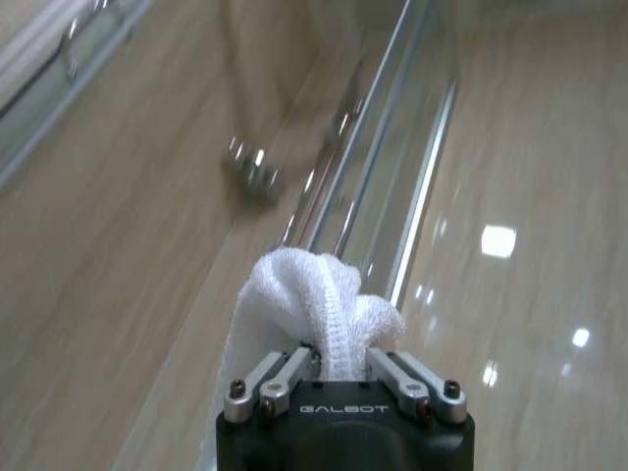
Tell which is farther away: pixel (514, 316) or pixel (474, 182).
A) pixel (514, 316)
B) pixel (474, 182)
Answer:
B
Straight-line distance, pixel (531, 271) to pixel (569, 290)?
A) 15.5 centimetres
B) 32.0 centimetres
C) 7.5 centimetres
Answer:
C
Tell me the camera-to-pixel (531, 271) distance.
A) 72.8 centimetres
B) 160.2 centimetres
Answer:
A
